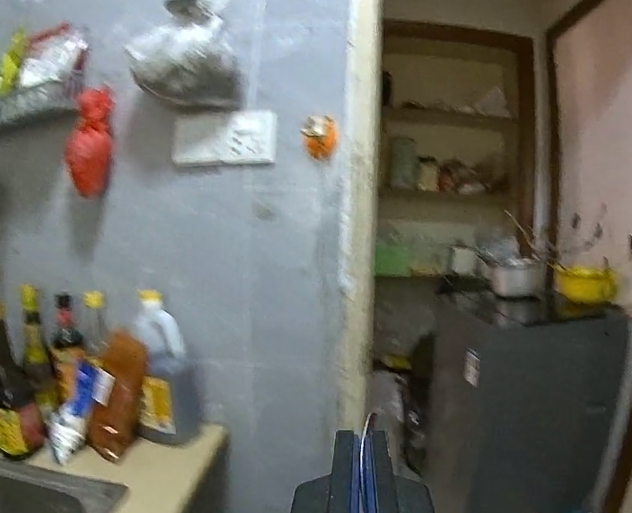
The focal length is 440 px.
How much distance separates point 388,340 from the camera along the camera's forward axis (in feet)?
6.462

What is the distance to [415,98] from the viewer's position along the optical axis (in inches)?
79.47

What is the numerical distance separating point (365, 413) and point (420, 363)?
3.321 feet

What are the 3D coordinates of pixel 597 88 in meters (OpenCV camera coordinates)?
(1.012, -0.679, 1.318)

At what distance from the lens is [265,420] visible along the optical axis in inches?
29.67

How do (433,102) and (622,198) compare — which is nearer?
(622,198)

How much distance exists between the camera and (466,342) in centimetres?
123.5

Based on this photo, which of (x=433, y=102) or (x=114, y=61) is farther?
(x=433, y=102)

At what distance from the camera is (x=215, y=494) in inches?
30.27

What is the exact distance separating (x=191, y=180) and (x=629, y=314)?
127.0 centimetres

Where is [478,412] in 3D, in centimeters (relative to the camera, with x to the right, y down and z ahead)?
(45.0, 42.6, 111.1)

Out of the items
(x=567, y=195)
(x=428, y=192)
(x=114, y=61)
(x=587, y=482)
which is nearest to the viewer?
(x=114, y=61)

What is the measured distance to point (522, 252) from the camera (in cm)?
189.2

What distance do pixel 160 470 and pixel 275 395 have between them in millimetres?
248

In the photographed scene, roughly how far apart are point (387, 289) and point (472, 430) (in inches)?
36.69

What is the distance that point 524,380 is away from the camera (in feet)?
3.527

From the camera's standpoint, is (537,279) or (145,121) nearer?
(145,121)

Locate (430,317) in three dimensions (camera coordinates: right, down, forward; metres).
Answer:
(0.525, 0.277, 1.970)

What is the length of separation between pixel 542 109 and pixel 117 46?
1795 millimetres

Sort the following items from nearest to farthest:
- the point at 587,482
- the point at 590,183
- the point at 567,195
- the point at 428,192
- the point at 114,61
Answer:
the point at 114,61 < the point at 587,482 < the point at 590,183 < the point at 567,195 < the point at 428,192

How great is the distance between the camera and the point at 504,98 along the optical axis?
191.0 centimetres

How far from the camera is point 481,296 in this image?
146.9 centimetres

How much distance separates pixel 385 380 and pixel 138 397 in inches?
49.21
